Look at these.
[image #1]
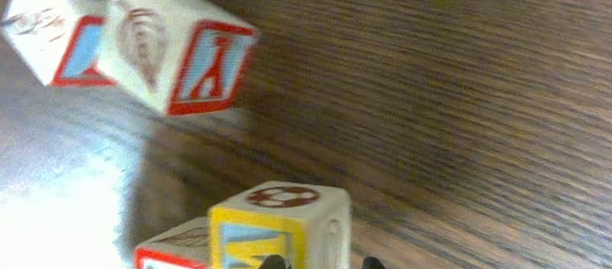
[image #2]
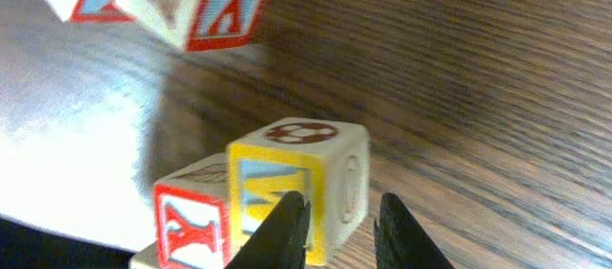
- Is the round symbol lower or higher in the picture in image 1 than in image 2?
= lower
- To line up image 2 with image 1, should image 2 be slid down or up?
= down
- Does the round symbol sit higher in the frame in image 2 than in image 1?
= yes
